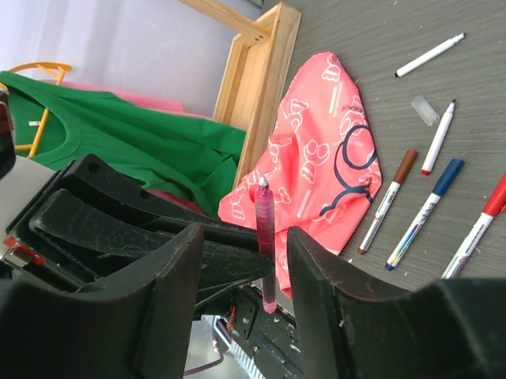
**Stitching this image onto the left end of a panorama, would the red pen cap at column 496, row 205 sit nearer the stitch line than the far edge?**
Yes

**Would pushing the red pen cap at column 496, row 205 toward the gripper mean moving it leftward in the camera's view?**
Yes

